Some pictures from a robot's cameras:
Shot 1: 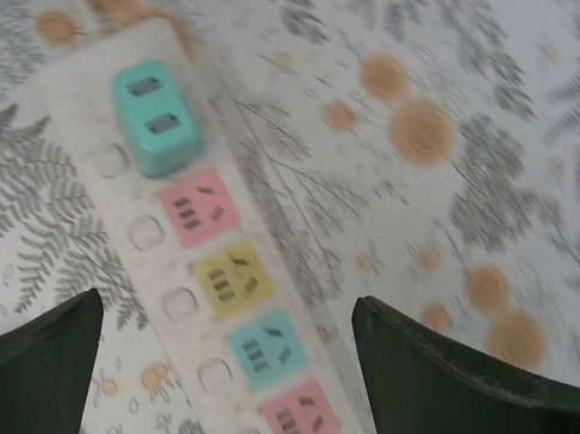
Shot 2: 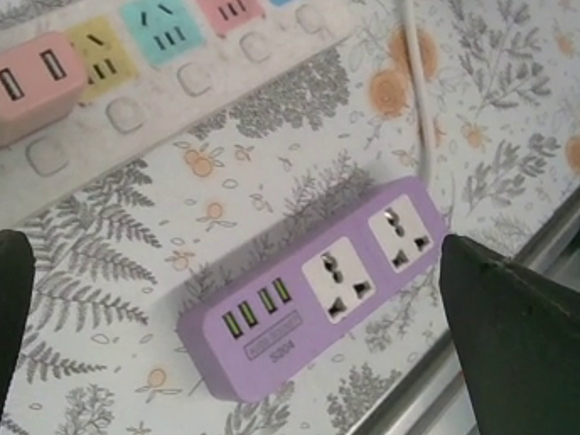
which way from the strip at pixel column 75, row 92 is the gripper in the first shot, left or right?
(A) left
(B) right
B
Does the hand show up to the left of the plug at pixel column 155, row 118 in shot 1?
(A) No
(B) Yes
A
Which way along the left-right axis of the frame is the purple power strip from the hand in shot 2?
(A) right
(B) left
A
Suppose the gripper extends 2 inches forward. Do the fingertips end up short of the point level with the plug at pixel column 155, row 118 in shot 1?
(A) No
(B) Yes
B
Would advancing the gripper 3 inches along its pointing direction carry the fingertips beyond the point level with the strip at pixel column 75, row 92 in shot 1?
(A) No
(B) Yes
A
